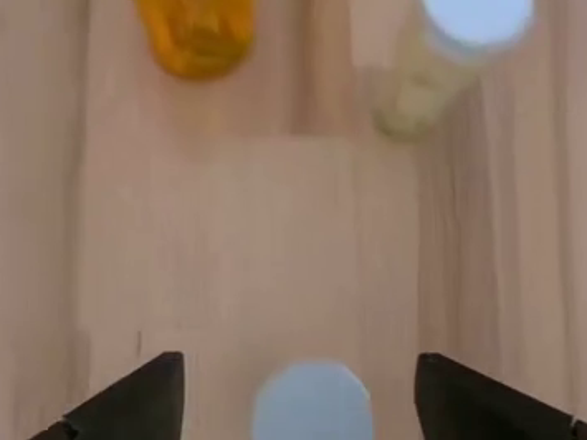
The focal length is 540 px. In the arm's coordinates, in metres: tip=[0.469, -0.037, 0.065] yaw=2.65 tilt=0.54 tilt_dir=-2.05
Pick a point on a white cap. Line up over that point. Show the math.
White cap: pixel (313, 425)
Where the gripper would land: (308, 373)
Offset right in the picture ~ 0.001 m
Offset up in the picture ~ -0.011 m
Picture right, in the arm's axes = (cos(yaw), sin(yaw)) = (cos(2.65), sin(2.65)) = (-0.882, 0.472)
Picture up, in the arm's axes = (-sin(yaw), cos(yaw)) = (-0.472, -0.882)
Move = offset right * picture right + offset up * picture up = 0.001 * (-0.882, 0.472) + (-0.011) * (-0.472, -0.882) = (0.004, 0.010) m
Target = tip + move = (0.469, -0.037) + (0.004, 0.010) = (0.473, -0.027) m
Length of the move = sqrt(0.004**2 + 0.010**2) = 0.011 m
Lined up to begin with (within 0.02 m)? 0.011 < 0.02, so yes
